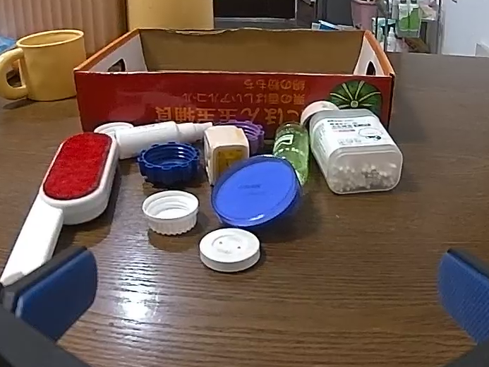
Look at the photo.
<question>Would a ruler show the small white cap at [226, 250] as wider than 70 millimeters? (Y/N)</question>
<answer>N</answer>
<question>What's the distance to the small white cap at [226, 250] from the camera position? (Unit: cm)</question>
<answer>34.0 centimeters</answer>
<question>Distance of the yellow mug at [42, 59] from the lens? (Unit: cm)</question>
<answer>62.7 centimeters</answer>
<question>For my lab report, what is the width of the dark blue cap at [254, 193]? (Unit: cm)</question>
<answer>6.5 centimeters</answer>
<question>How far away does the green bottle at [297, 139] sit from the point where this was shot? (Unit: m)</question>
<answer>0.460 meters</answer>
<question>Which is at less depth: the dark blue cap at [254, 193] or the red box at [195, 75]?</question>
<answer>the dark blue cap</answer>
